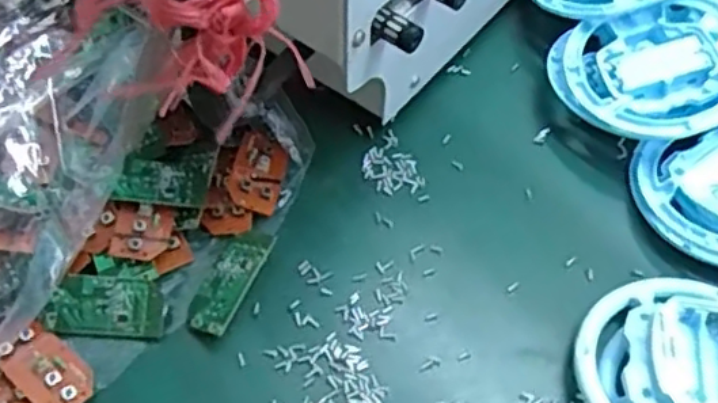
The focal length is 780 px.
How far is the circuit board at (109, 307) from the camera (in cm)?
40.3
